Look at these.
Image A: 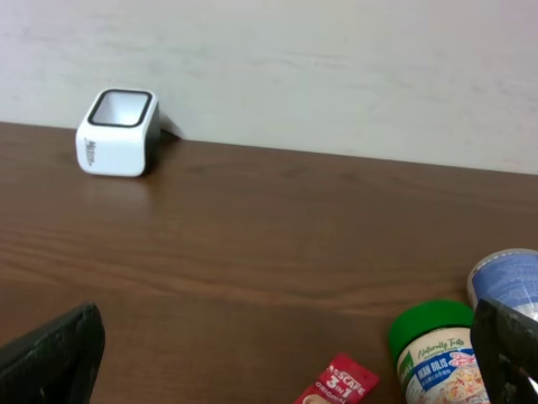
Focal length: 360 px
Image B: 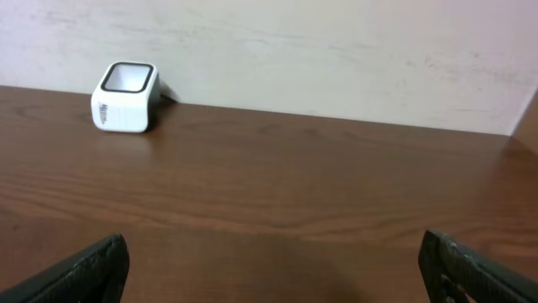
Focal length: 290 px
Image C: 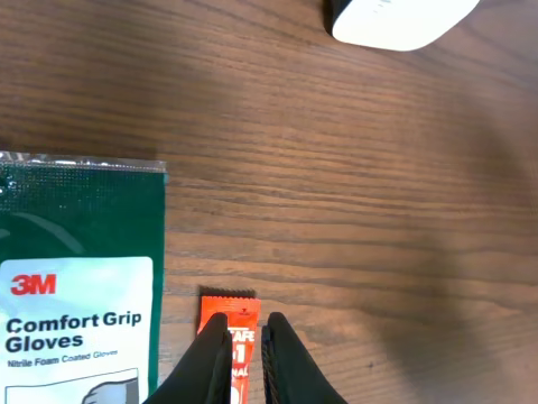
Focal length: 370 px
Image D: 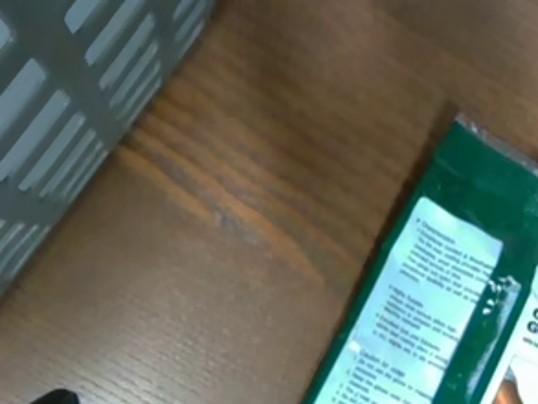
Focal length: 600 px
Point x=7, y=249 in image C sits 0.138 meters from the camera.
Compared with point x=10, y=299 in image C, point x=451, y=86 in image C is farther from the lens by 0.167 meters.
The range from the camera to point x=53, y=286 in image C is 0.142 meters.
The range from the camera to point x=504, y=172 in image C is 0.323 meters.
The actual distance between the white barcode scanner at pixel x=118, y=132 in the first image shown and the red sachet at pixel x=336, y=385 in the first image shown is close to 0.388 meters.
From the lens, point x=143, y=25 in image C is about 0.191 meters away.
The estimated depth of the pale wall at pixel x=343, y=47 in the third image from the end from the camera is 0.550 meters.
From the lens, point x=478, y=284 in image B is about 0.068 meters away.
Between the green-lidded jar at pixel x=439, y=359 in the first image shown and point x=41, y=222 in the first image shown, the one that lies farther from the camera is point x=41, y=222 in the first image shown.
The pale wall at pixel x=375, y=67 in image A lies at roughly 0.539 meters from the camera.
